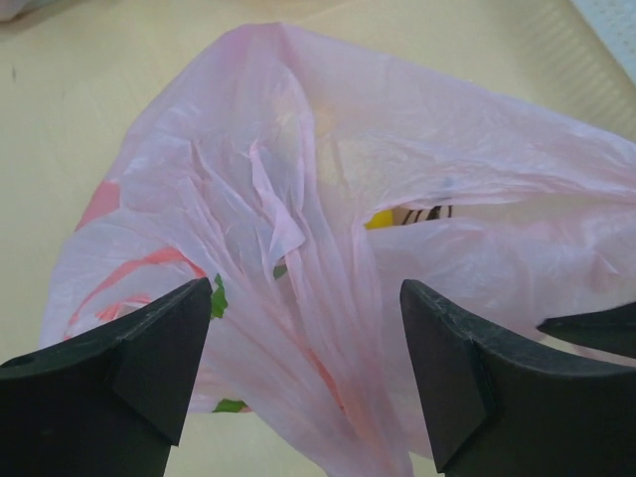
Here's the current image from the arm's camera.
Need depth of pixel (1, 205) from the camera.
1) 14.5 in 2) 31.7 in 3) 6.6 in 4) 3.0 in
1

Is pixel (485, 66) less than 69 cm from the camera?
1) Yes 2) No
1

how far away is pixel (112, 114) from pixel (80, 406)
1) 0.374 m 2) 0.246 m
1

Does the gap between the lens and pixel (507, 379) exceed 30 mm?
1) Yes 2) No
1

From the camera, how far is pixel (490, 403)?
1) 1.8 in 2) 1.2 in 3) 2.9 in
3

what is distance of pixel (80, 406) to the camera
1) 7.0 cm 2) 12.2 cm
1

